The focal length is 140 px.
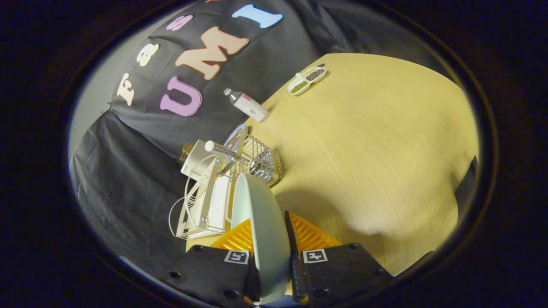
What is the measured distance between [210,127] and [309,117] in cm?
82.6

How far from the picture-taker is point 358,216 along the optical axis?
11.5 centimetres

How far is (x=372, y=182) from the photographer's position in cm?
12.3

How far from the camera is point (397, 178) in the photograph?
0.10 meters

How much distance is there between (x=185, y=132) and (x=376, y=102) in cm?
111.7

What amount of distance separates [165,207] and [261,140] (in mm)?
906

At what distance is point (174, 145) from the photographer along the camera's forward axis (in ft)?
2.99

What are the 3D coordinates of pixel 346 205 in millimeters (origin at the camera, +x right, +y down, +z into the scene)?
(74, 58, 133)

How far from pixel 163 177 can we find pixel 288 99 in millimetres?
1025

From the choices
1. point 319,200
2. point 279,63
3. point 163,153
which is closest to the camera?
point 319,200

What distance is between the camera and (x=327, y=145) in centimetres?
20.4

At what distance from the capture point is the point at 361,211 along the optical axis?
116mm

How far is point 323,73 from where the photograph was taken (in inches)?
12.72

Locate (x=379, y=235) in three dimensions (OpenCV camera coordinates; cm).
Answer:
(9.4, 8.2, 8.5)

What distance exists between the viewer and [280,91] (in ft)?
1.84

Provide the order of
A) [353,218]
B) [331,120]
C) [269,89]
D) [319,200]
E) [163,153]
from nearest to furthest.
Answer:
1. [353,218]
2. [319,200]
3. [331,120]
4. [269,89]
5. [163,153]

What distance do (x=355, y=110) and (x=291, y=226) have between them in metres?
0.21

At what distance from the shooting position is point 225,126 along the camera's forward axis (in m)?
0.90

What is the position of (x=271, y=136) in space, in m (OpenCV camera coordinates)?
(-0.018, -0.071, 0.369)

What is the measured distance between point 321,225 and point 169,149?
4.034ft

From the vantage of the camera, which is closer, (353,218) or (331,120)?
(353,218)

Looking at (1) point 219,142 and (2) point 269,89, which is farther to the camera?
(1) point 219,142
